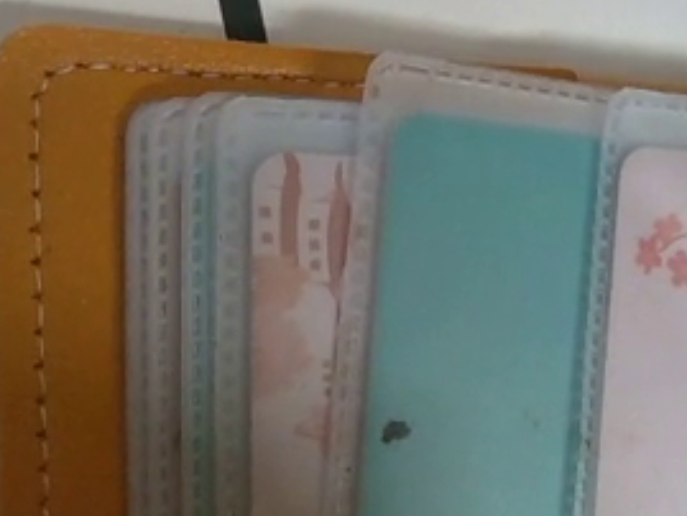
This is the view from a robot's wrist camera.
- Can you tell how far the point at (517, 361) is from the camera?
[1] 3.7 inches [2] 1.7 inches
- 1
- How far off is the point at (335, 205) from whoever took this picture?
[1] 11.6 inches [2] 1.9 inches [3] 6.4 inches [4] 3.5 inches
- 4
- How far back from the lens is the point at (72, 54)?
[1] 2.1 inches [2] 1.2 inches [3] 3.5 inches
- 3
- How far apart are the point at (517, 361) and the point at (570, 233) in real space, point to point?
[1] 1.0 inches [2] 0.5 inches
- 2
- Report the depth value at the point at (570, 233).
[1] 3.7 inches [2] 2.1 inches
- 1
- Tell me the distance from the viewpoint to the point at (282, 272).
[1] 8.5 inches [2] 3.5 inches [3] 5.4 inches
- 2
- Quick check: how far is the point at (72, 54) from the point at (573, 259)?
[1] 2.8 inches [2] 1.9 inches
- 2
